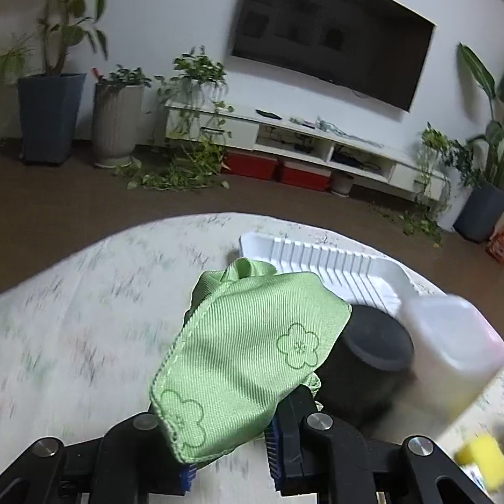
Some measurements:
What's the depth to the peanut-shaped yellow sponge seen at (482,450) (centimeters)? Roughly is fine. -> Close to 23 cm.
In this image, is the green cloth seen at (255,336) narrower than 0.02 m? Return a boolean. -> False
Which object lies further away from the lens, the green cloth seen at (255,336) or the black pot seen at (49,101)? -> The black pot, I'd say.
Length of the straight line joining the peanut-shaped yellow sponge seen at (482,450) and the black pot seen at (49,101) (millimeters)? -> About 2027 mm.
